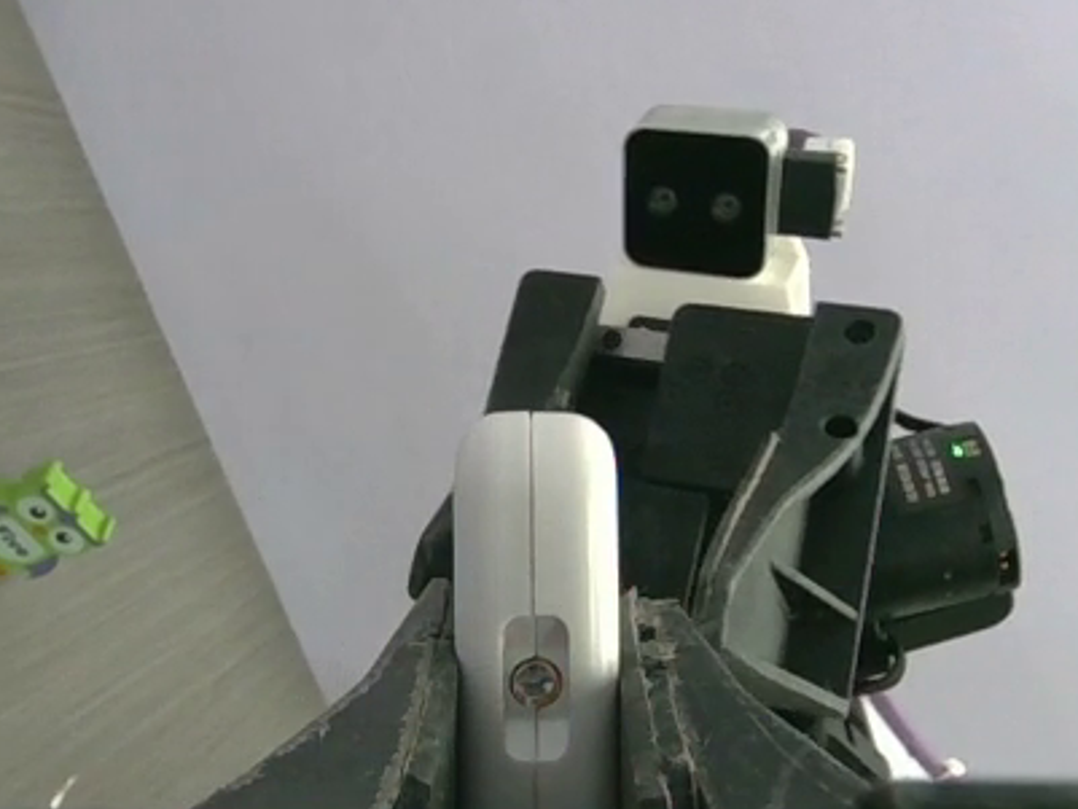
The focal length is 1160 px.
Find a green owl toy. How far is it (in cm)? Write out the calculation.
Location: (30, 522)
Edge pixels: (8, 480), (53, 566)
Size in the image = √((53 - 8)² + (566 - 480)²) = 97 px
Physical size ≈ 5.1 cm
Distance from the camera = focal length × physical size / size in the image = 1160 × 5.1 / 97 = 61.0 cm
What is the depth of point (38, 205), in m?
0.763
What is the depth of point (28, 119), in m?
0.784
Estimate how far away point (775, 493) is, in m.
0.239
